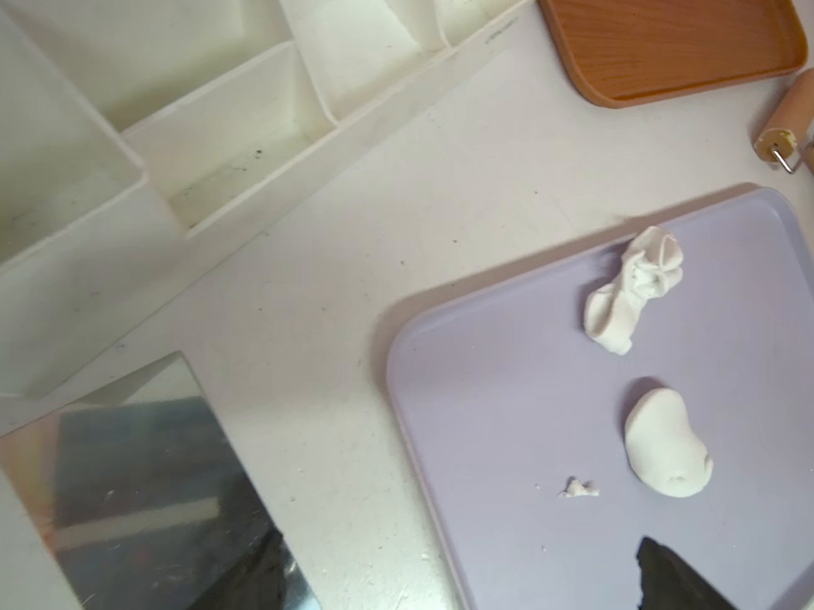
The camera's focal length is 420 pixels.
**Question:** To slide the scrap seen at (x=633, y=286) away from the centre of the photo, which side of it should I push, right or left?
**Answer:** left

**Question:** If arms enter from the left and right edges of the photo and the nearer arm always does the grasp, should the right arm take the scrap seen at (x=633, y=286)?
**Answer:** yes

